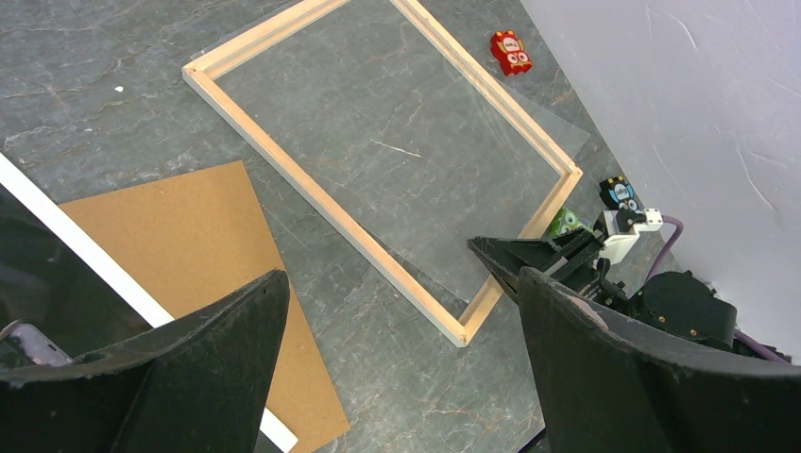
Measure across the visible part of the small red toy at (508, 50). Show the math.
Physical span ≈ 7.4 cm
Opposite edges: (499, 31), (519, 72)
Span in the image = √((519 - 499)² + (72 - 31)²) = 46 px
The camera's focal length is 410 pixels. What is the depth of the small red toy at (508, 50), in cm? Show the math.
Depth = focal length · physical span / span in the image = 410 · 7.4 / 46 = 66.0 cm
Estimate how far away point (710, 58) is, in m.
0.559
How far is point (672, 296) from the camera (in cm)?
31.8
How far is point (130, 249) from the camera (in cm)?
37.7
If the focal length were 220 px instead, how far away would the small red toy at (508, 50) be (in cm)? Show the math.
Depth = focal length · physical span / span in the image = 220 · 7.4 / 46 = 35.4 cm
